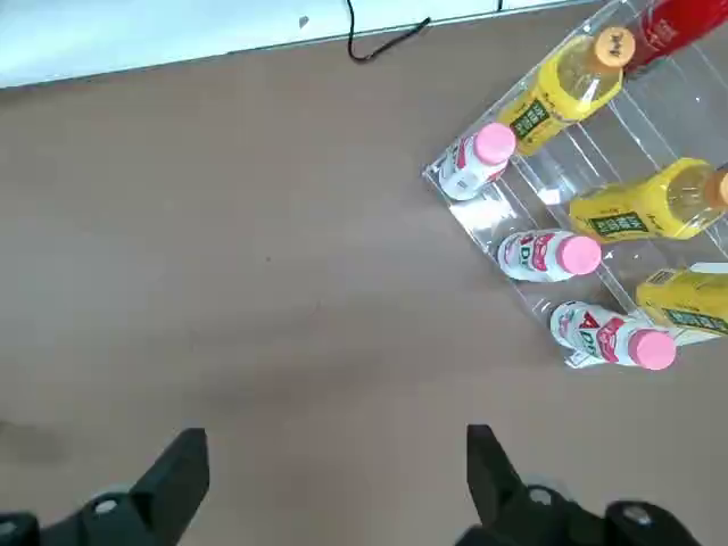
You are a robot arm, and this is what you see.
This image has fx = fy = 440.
The along-axis distance from the fingertips to the bottle @ column 544, row 255 works out to 31.8cm.
Straight-line range from the fingertips to the pink cap @ column 651, row 347: 40.0cm.
In its own frame, the gripper should go toward the bottle @ column 544, row 255 by 19.7cm right and 3.9cm up.
